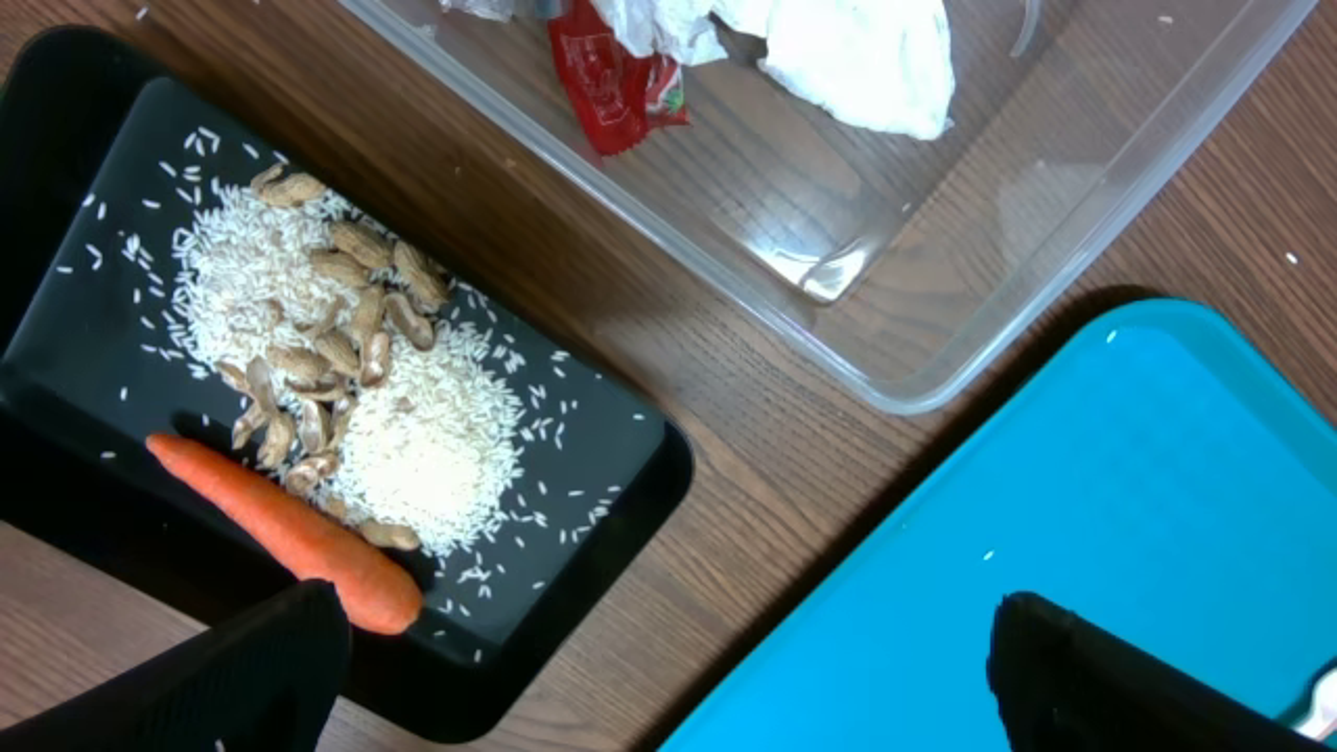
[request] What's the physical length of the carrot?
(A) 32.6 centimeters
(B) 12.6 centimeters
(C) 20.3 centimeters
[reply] B
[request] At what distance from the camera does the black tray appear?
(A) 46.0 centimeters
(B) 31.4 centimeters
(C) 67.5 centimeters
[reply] B
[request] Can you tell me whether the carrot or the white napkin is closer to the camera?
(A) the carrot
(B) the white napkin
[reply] B
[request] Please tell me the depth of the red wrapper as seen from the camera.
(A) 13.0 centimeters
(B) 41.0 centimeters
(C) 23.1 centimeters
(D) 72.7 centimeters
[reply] C
